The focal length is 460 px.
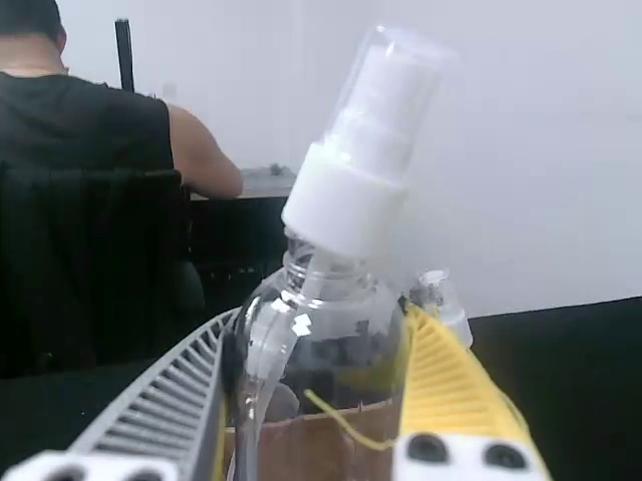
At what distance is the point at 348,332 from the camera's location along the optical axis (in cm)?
10.3

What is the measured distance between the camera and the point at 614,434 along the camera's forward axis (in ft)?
1.11

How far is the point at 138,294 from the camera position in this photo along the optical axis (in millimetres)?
674

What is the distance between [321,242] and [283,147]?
200.5 cm

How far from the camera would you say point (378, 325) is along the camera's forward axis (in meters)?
0.10

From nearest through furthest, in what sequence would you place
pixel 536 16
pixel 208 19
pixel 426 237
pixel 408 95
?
pixel 408 95 < pixel 536 16 < pixel 426 237 < pixel 208 19

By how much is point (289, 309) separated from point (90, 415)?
310 millimetres

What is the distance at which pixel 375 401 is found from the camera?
104 millimetres

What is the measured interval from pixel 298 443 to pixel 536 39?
0.94 metres

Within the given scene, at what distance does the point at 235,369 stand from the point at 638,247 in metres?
0.82

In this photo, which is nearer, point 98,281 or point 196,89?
point 98,281

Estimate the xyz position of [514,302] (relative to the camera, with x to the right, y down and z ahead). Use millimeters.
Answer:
(439, 146, 985)

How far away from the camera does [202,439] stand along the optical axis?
82 mm

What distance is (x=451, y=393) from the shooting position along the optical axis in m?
0.09

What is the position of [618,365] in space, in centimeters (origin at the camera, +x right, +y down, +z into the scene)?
(28.9, 12.3, 42.8)

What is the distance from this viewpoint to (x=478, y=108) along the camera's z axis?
1005 mm

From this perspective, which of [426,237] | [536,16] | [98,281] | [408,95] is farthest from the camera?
[426,237]

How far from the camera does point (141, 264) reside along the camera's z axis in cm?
67.0

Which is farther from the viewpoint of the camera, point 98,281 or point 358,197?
point 98,281

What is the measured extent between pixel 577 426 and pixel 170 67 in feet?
6.54

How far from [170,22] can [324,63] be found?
0.73 meters

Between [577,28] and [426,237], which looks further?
[426,237]

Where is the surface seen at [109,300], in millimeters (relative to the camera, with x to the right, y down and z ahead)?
(-284, 94, 654)
